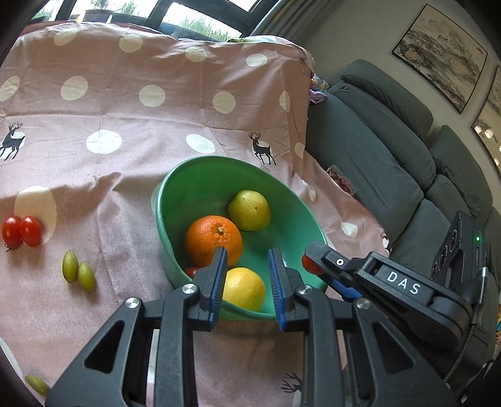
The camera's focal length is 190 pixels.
Operator: I'm wondering whether the yellow-green lemon @ column 249, row 210 is less wide than 8 centimeters.
Robot: yes
Operator: The yellow lemon @ column 244, row 290 is how far from the camera? A rough figure will do. Use a full sentence.
Robot: From the viewpoint of this photo, the yellow lemon @ column 244, row 290 is 15 centimeters away.
Operator: Given the grey sofa @ column 391, row 163 and the green bowl @ column 200, row 188, return the one farther from the camera. Use a full sentence.
Robot: Depth comparison of the grey sofa @ column 391, row 163 and the green bowl @ column 200, row 188: the farther is the grey sofa.
